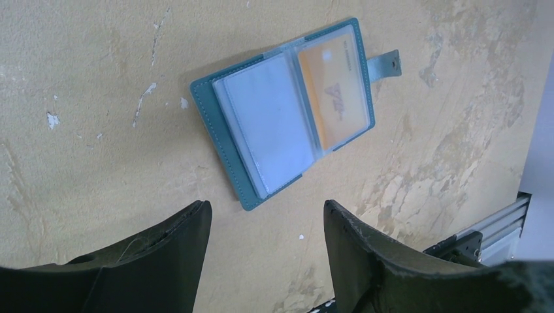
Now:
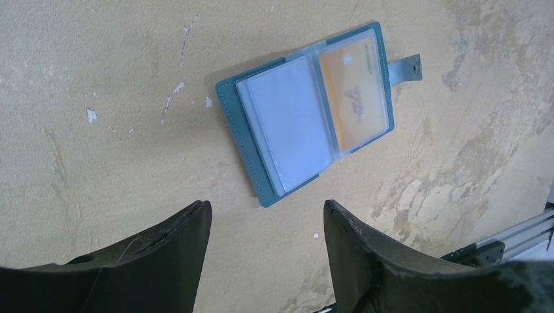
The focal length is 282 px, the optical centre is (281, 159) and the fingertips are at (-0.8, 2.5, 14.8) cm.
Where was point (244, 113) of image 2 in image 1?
[221, 113]
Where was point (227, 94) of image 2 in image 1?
[203, 94]
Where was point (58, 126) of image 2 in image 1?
[13, 133]
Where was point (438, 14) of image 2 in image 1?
[413, 10]
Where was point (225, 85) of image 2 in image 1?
[200, 84]
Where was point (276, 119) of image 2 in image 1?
[256, 119]
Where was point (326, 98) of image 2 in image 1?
[307, 96]
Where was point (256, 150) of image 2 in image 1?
[236, 151]
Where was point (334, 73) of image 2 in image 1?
[313, 70]
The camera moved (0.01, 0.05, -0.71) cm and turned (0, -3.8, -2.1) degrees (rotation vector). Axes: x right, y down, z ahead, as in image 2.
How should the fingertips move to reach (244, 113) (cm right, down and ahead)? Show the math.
In image 1: (221, 113)
Lens distortion: small
With the camera's turn undone = (221, 113) rotated by (0, 3.8, 2.1) degrees = (242, 112)
Disparity in x = 242 - 244 = -2 px, too small to triangulate
Depth ~ 19.8 cm
Right of the camera = (x - centre x) * depth / focal length = (244 - 281) * 19.8 / 282 = -2.6 cm
Down from the camera = (y - centre y) * depth / focal length = (113 - 159) * 19.8 / 282 = -3.2 cm
From the fingertips = (right, down, depth) - fingertips = (-2.6, -3.2, 19.8) - (-0.8, 2.5, 14.8) = (-1.8, -5.7, 5.0) cm
If I closed now, would that point be between the fingertips? no
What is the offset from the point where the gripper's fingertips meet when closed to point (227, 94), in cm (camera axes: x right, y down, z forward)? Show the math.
In image 1: (203, 94)
Lens distortion: small
With the camera's turn undone = (203, 94) rotated by (0, 3.8, 2.1) degrees = (225, 93)
Disparity in x = 225 - 227 = -2 px, too small to triangulate
Depth ~ 18.9 cm
Right of the camera = (x - centre x) * depth / focal length = (227 - 281) * 18.9 / 282 = -3.6 cm
Down from the camera = (y - centre y) * depth / focal length = (94 - 159) * 18.9 / 282 = -4.4 cm
From the fingertips = (right, down, depth) - fingertips = (-3.6, -4.4, 18.9) - (-0.8, 2.5, 14.8) = (-2.8, -6.9, 4.1) cm
If I closed now, would that point be between the fingertips? no
